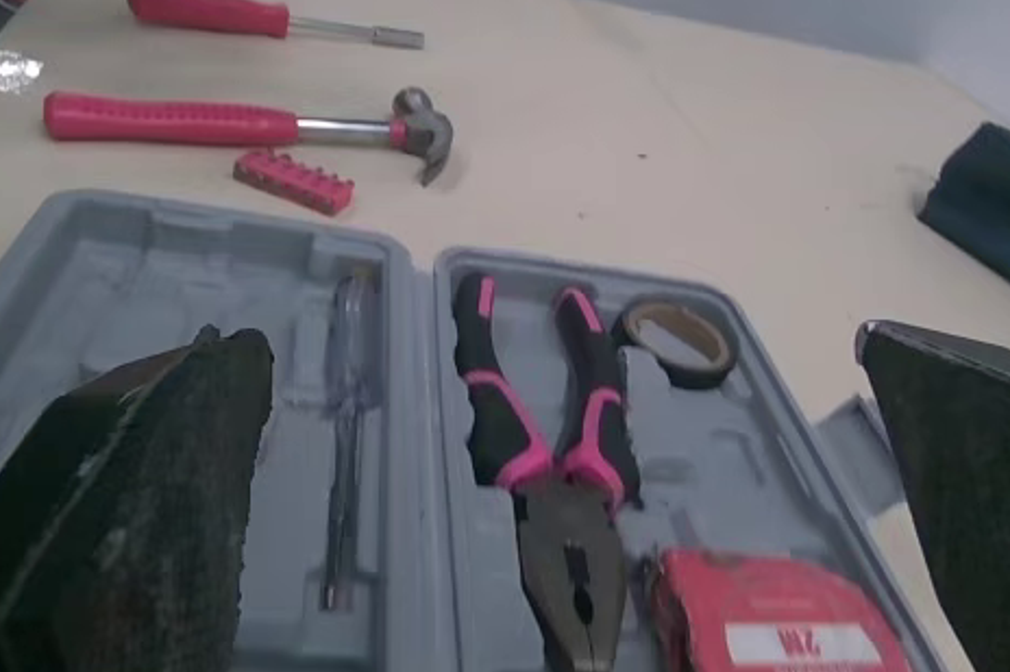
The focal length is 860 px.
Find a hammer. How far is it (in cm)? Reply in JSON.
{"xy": [416, 129], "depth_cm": 40.9}
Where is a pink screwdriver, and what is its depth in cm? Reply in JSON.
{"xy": [155, 3], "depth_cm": 46.6}
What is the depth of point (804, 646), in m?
0.20
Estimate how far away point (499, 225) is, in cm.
37.5
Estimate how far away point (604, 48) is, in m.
0.65
